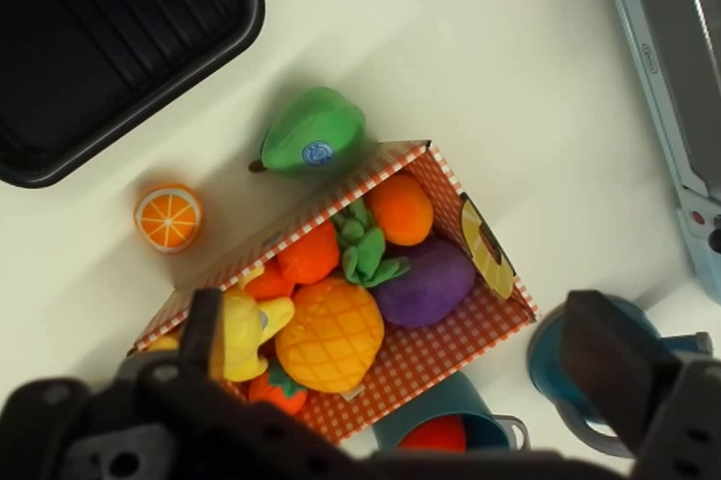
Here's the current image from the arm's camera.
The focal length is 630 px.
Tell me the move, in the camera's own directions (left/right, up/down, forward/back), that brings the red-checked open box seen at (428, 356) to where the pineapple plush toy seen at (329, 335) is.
8.3cm to the left, 2.1cm up and 2.4cm back.
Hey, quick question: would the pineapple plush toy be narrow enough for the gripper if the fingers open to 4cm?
Nope.
